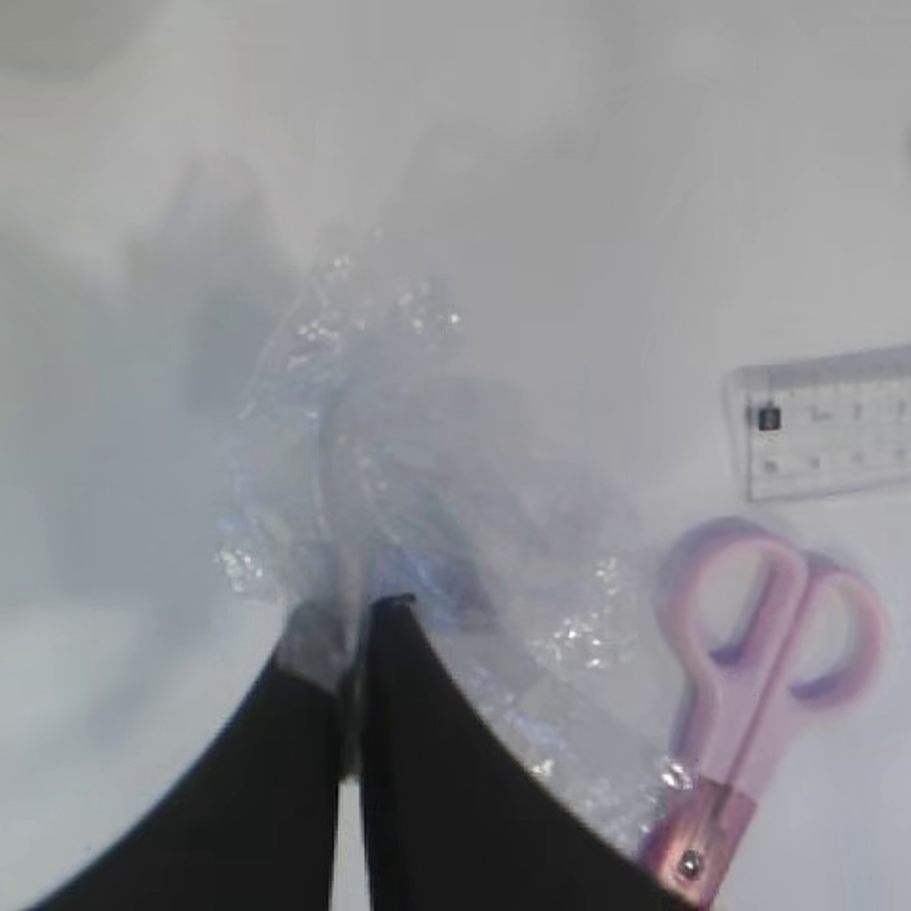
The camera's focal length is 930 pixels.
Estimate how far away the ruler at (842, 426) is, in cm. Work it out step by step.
Actual size ≈ 2.7 cm
Opposite edges: (833, 358), (851, 489)
Apparent size = √((851 - 833)² + (489 - 358)²) = 132 px
Distance from the camera = focal length · actual size / apparent size = 930 · 2.7 / 132 = 19.0 cm
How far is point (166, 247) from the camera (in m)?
0.168
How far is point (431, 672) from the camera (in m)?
0.099
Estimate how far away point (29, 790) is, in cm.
16.6
